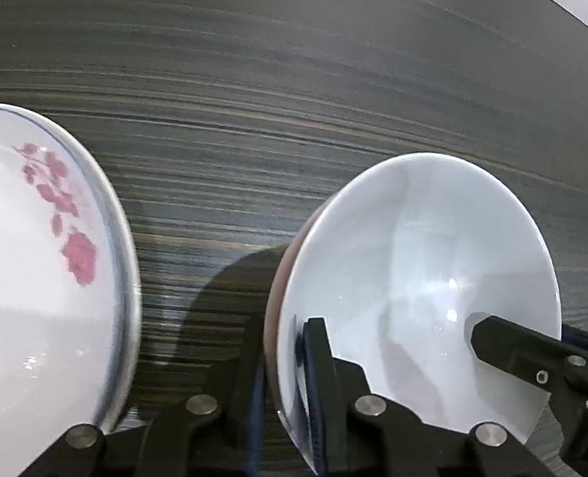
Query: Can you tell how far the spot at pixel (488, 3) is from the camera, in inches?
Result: 12.9 inches.
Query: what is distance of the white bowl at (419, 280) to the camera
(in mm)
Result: That's 151 millimetres.
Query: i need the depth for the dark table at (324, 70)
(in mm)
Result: Somewhere near 237 millimetres.
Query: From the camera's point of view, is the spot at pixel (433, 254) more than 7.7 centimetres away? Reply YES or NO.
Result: YES
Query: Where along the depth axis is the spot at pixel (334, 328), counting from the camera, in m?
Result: Depth: 0.139 metres.
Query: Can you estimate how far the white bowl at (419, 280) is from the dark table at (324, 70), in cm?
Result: Looks like 15.5 centimetres.
